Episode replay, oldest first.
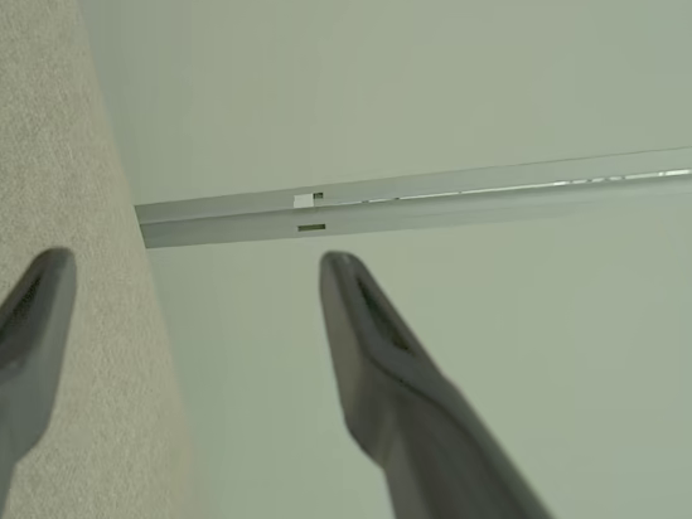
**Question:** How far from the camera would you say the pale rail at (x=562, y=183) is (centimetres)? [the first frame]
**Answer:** about 80.1 cm

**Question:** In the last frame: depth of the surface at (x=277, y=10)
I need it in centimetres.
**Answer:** about 65.0 cm

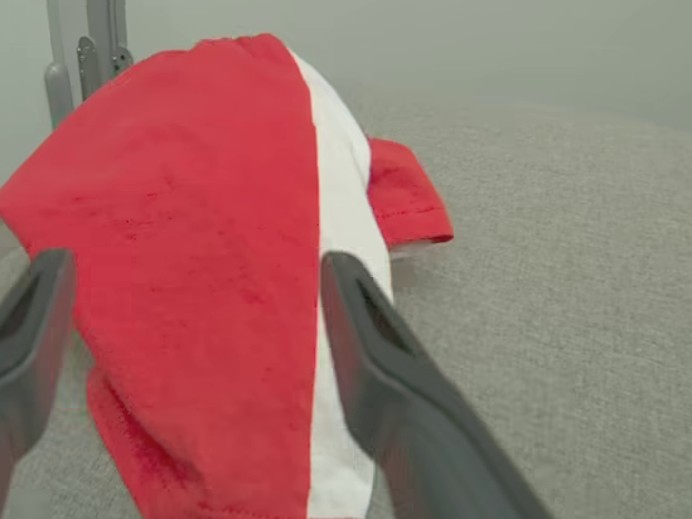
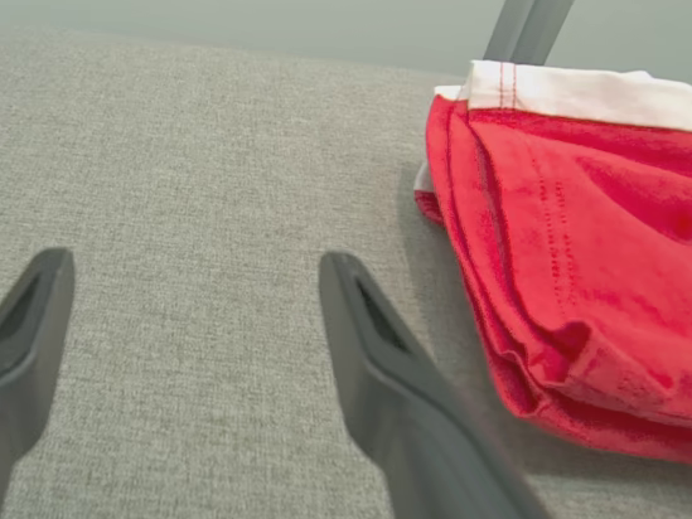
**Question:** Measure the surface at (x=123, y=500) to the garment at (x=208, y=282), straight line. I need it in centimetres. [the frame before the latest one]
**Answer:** about 8.2 cm

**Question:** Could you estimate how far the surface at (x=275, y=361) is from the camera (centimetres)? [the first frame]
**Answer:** about 93.8 cm

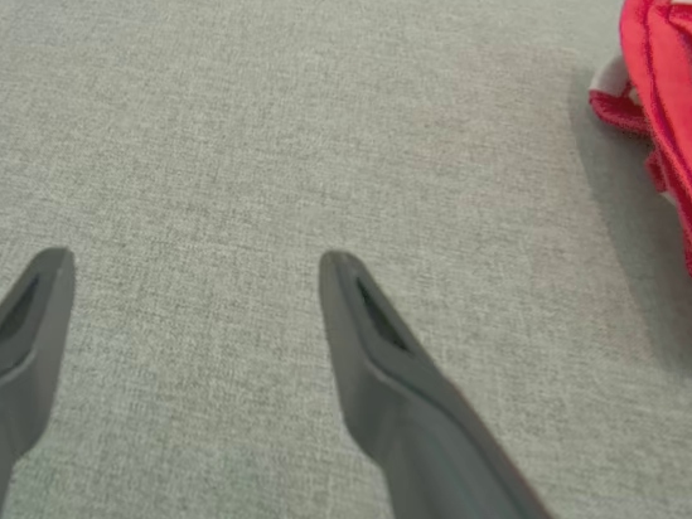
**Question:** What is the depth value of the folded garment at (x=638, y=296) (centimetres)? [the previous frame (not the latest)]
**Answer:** about 20.9 cm

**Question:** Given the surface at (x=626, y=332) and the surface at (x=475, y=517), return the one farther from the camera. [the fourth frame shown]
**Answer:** the surface at (x=626, y=332)

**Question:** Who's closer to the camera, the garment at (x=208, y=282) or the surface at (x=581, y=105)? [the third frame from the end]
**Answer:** the garment at (x=208, y=282)

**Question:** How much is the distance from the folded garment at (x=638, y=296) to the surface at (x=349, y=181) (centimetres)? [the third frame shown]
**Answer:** about 12.0 cm

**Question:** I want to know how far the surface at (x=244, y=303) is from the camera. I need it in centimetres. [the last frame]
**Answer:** about 16.8 cm

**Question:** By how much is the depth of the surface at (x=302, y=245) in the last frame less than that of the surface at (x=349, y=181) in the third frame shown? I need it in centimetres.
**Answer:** 9.8 cm

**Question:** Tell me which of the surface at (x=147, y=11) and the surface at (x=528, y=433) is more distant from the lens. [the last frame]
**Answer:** the surface at (x=147, y=11)

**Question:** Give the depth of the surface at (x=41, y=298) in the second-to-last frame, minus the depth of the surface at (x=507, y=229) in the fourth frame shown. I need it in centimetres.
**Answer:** -12.9 cm

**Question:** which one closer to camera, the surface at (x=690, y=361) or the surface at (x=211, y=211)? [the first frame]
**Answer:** the surface at (x=211, y=211)

